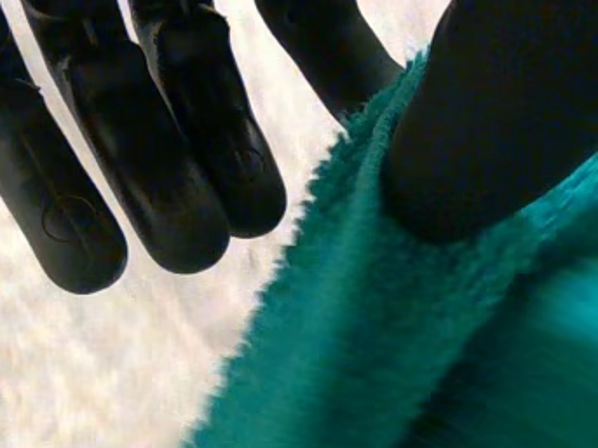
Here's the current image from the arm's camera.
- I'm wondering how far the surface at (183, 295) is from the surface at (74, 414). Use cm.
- It's about 14.8 centimeters.
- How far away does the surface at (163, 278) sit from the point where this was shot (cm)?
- 64.3 centimeters or so.
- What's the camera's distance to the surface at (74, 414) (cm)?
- 58.6 centimeters or so.
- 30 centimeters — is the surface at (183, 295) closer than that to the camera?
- No
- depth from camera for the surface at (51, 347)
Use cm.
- About 58.5 centimeters from the camera.
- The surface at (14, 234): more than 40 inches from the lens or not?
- No
